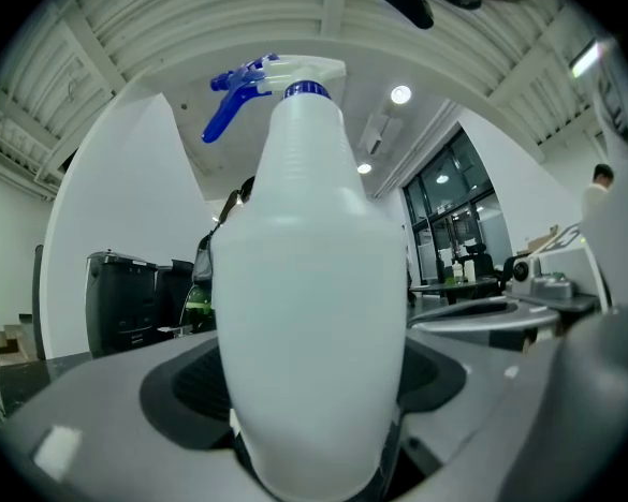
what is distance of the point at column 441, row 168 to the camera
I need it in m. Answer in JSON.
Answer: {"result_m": 3.90}
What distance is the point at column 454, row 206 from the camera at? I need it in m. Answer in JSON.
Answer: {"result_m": 3.50}
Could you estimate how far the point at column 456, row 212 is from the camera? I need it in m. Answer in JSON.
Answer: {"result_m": 3.52}
